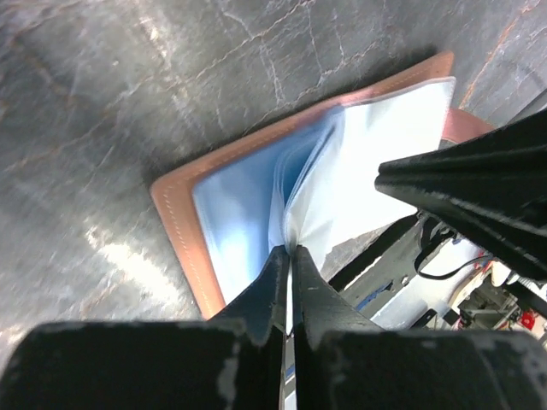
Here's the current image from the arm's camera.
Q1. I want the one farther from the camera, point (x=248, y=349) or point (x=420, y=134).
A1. Point (x=420, y=134).

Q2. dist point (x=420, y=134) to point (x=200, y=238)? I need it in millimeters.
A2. 137mm.

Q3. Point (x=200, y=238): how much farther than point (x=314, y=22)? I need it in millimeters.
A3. 28mm.

